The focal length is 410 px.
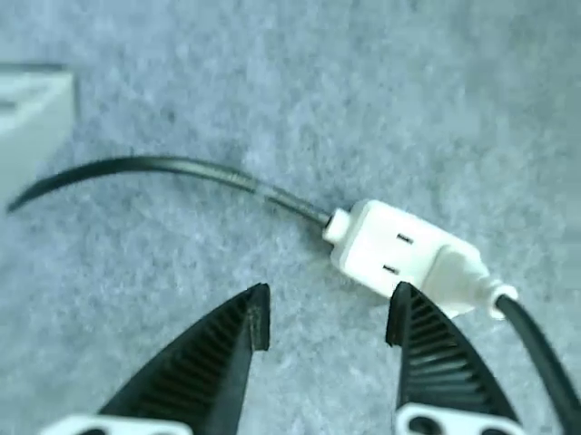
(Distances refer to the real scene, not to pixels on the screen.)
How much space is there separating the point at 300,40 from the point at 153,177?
7.2cm

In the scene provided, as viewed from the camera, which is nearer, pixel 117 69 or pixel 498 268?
pixel 117 69

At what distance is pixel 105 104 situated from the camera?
14.2cm

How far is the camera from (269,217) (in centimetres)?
15.7

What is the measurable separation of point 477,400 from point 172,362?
64 mm

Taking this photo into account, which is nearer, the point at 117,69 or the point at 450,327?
the point at 450,327

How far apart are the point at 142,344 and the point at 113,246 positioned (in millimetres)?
41

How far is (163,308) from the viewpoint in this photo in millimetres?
160

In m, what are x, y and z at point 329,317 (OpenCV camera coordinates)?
(0.013, 0.041, 0.169)

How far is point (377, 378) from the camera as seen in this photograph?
0.579 feet

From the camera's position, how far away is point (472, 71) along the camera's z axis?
0.506 ft

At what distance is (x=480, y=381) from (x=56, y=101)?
0.499ft

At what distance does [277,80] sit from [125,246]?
8.3 cm

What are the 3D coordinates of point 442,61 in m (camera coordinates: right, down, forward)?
(0.053, -0.058, 0.152)

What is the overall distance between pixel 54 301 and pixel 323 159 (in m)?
0.114

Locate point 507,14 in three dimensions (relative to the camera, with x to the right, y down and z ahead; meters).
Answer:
(0.077, -0.075, 0.151)

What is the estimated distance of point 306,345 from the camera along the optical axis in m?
0.170

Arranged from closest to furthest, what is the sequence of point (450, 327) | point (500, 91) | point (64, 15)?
point (450, 327)
point (64, 15)
point (500, 91)

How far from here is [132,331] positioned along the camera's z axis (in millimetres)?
160

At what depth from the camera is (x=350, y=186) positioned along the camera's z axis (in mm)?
158

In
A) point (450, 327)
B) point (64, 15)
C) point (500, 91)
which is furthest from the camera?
point (500, 91)

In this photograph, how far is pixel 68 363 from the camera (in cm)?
16.0
